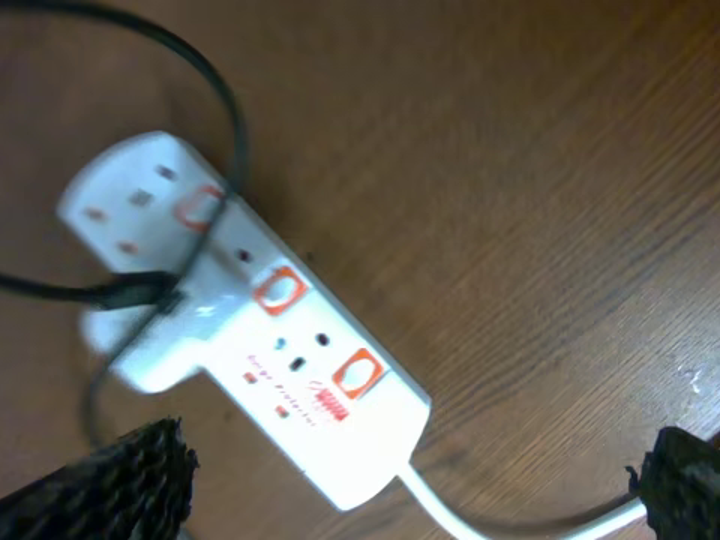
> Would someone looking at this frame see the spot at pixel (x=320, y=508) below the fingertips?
yes
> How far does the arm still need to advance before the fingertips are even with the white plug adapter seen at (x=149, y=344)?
approximately 0.098 m
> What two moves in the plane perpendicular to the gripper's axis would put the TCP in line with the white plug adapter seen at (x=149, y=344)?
left: 0.114 m, down: 0.041 m
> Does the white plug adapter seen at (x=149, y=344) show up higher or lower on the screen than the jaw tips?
higher
